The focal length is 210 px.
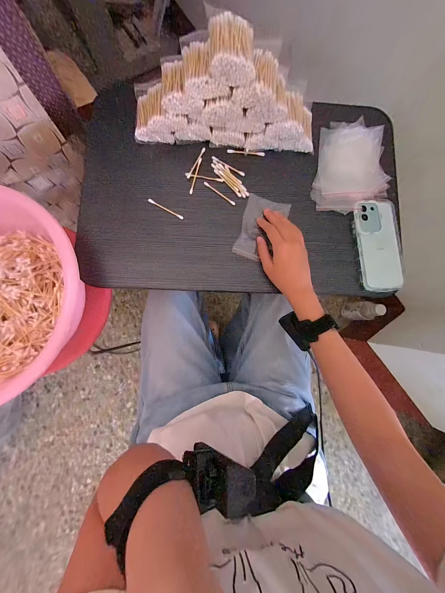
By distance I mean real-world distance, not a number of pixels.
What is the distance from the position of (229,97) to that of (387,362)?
2.685ft

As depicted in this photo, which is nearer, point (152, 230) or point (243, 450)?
point (243, 450)

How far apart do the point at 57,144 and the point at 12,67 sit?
0.12 m

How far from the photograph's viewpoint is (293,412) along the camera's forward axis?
1.328ft

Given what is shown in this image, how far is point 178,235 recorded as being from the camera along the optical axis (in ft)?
1.28

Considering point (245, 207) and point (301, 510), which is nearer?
point (301, 510)

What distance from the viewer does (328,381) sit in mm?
315

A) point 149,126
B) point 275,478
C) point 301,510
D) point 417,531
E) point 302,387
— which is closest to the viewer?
point 417,531

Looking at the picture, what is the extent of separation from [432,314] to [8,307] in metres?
0.90

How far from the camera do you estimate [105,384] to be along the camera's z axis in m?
0.79

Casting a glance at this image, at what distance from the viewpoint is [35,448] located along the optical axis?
745 millimetres

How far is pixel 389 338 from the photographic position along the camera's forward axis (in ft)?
2.07

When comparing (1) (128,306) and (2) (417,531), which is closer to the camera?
(2) (417,531)

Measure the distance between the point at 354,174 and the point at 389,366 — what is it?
62.0cm

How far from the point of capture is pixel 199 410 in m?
0.38

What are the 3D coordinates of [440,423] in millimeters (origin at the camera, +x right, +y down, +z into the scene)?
(658, 384, 620)

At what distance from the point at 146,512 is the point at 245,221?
0.37 meters

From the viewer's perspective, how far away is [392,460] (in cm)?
23.9

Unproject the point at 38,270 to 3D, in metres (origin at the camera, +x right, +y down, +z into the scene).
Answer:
(-0.345, -0.048, 0.386)

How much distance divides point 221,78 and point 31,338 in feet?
1.66

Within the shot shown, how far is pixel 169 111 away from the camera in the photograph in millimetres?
331

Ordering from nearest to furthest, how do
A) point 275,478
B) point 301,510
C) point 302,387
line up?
point 301,510 < point 275,478 < point 302,387

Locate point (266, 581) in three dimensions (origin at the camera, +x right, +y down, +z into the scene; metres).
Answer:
(0.036, 0.231, 0.167)
